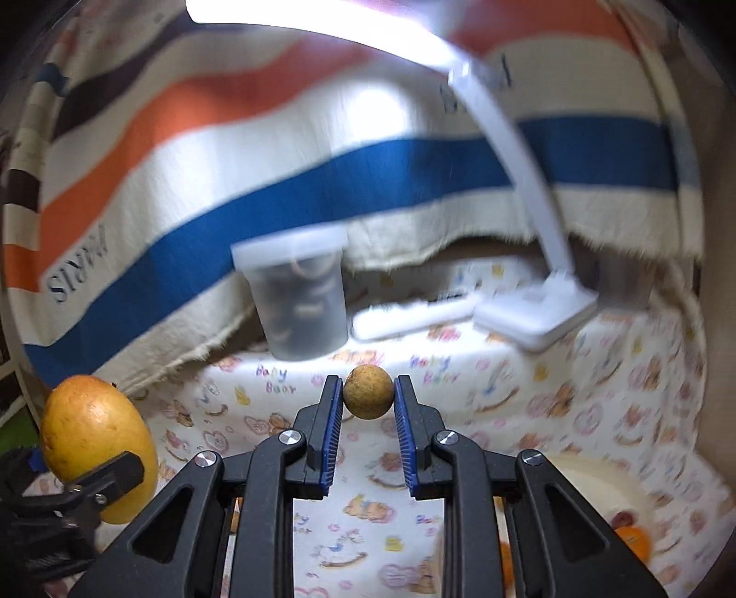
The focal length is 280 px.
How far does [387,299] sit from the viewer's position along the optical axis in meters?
0.32

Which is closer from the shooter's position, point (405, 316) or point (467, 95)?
point (467, 95)

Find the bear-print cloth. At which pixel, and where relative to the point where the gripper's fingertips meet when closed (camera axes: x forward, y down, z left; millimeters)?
[368, 529], offset (68, 160, 1)

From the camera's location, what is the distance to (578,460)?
18.6 cm

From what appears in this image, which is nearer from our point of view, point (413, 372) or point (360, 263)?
point (413, 372)

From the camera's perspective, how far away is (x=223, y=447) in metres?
0.26

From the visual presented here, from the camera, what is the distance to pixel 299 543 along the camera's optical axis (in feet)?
0.60

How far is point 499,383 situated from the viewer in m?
0.21

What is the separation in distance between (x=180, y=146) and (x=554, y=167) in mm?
317

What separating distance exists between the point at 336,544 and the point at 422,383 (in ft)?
0.54

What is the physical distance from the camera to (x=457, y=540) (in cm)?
3.9

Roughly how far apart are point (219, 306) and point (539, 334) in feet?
0.88

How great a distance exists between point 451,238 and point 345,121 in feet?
0.51

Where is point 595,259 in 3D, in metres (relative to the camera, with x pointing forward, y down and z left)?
(0.231, -0.055, -0.249)

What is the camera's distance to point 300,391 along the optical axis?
22.4 centimetres

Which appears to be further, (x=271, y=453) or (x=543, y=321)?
(x=543, y=321)

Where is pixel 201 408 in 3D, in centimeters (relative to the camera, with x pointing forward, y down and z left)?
(24.6, 10.3, 17.4)

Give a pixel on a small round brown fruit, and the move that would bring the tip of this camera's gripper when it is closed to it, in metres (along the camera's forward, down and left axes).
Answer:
[368,398], offset (-0.018, 0.000, 0.001)

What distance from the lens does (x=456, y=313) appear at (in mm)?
258

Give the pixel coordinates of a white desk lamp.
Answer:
(538, 313)

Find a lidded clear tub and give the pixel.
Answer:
(299, 299)

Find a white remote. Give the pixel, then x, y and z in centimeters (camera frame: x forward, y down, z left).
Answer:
(414,313), at (26.3, 0.3, -4.4)
